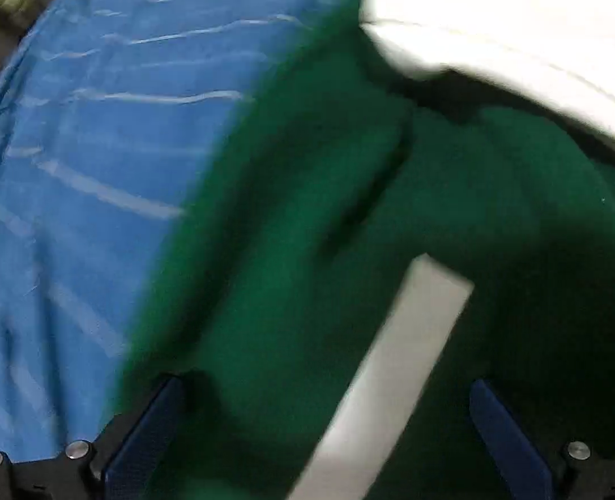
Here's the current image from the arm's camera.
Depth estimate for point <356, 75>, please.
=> 0.142 m, roughly.
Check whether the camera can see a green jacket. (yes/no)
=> yes
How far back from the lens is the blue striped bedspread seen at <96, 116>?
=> The camera is 0.220 m from the blue striped bedspread seen at <96, 116>.
